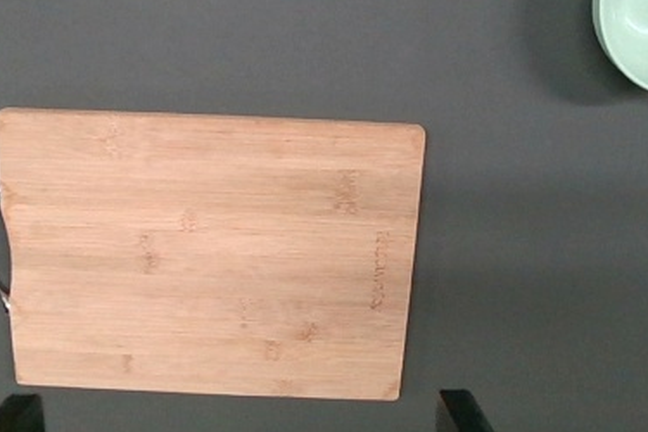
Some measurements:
(1) In which direction, left or right, would the cutting board seen at (x=197, y=253) need to slide to be horizontally centred in this wrist-camera image?
Solution: Right
(2) If the gripper fingers can only open to 0.67 m, is the cutting board seen at (x=197, y=253) too wide to fit between them?
Solution: Nope
